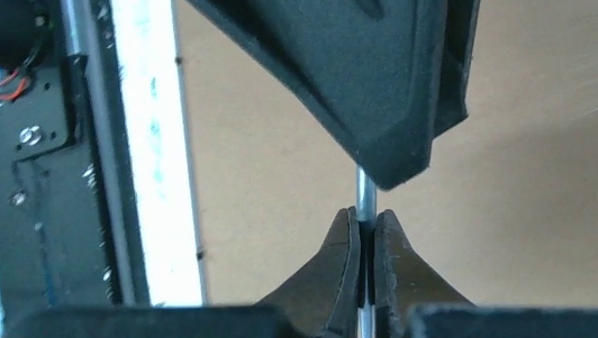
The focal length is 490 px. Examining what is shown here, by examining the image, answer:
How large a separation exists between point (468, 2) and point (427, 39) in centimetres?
2.9

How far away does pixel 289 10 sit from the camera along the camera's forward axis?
9.0 cm

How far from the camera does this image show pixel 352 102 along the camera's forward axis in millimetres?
94

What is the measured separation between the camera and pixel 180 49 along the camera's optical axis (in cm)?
33.7

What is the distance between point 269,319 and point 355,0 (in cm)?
6.3

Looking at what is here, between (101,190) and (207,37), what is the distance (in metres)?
0.154

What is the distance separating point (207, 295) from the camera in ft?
1.057

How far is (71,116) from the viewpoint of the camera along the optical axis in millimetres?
404

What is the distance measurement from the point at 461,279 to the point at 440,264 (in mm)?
13

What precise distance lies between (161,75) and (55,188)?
0.133 meters

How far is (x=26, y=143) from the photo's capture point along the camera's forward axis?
421 mm

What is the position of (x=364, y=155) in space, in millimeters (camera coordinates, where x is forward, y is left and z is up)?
(98, -14, 3)

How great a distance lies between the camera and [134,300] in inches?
15.02

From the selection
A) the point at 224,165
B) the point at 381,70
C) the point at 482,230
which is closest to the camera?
the point at 381,70

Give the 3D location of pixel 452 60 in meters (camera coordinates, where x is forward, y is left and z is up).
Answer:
(0.107, -0.035, 0.025)

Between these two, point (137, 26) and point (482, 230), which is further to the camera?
point (137, 26)

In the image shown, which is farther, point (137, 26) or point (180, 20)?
point (137, 26)

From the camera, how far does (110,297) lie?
38.8 cm

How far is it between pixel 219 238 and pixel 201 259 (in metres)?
0.020

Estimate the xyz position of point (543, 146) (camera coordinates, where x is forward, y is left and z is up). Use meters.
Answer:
(0.226, -0.121, 0.011)

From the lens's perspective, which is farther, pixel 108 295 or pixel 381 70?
pixel 108 295

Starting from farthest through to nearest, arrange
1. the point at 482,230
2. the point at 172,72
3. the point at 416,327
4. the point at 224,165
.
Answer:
the point at 172,72
the point at 224,165
the point at 482,230
the point at 416,327

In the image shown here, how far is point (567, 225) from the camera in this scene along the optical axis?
0.220m
